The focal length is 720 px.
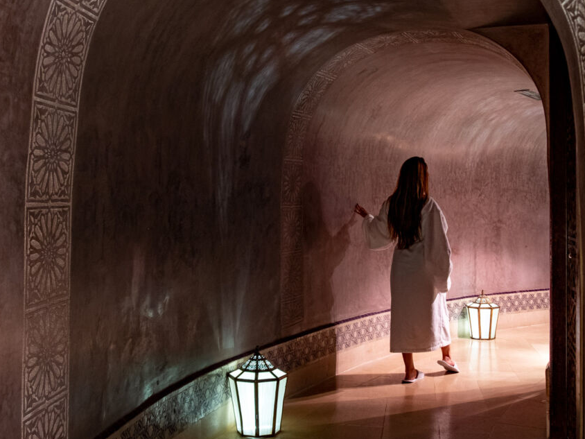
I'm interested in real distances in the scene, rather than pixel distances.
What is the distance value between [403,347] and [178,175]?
2790 millimetres

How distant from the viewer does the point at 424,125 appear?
301 inches

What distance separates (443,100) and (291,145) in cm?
237

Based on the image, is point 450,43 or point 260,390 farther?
point 450,43

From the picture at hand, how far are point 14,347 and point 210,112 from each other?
2256mm

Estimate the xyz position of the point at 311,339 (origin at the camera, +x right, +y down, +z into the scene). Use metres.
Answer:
(0.16, 1.00, 6.01)

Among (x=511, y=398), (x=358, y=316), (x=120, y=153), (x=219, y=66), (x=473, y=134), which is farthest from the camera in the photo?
(x=473, y=134)

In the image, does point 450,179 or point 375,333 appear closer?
point 375,333

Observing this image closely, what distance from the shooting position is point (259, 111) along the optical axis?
513cm

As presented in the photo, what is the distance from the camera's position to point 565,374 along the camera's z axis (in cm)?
428

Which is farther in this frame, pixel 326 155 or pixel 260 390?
pixel 326 155

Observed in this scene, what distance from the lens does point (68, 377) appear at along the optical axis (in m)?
2.96

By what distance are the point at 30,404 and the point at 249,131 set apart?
2824 millimetres

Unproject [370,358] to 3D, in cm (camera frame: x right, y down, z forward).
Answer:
(75, 133, 692)

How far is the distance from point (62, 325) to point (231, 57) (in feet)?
6.95

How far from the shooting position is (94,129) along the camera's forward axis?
3.09 metres

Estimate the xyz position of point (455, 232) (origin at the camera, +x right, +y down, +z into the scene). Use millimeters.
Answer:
(1929, 156, 8569)

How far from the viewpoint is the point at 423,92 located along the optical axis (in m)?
7.04

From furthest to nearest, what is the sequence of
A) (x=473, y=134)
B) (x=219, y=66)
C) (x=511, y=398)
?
(x=473, y=134) > (x=511, y=398) > (x=219, y=66)

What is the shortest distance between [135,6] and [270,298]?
2823mm

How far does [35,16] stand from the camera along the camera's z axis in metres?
2.41

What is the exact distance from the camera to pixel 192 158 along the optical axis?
13.9ft

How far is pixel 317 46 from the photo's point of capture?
17.1 ft
